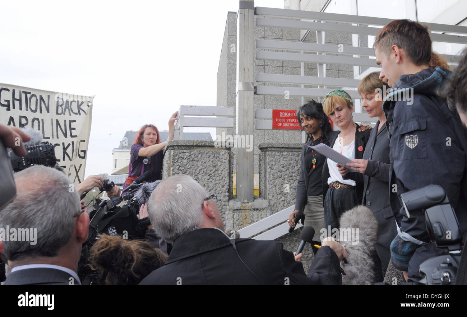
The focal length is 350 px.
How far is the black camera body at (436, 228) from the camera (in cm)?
120.6
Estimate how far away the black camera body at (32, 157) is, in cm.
235.7
